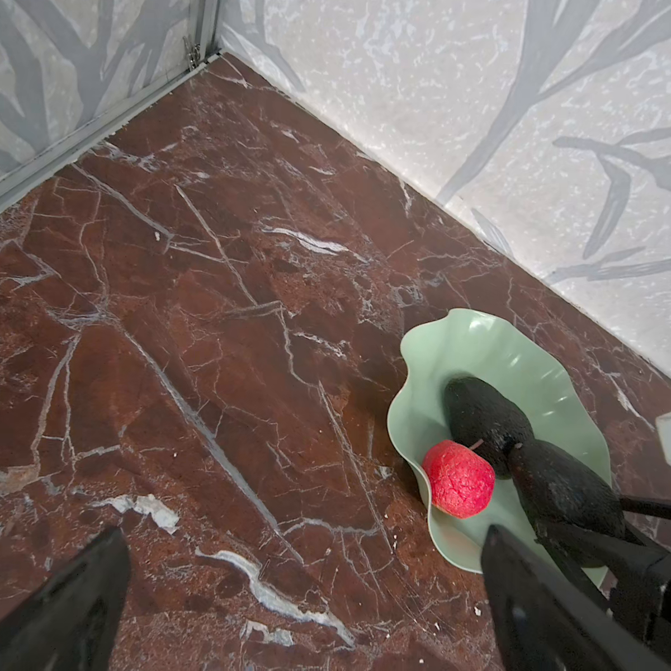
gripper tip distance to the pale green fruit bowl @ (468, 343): 321 mm.
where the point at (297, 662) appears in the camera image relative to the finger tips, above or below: Below.
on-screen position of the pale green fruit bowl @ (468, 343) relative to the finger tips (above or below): Above.
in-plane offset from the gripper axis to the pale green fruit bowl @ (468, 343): Right 165 mm; down 86 mm.
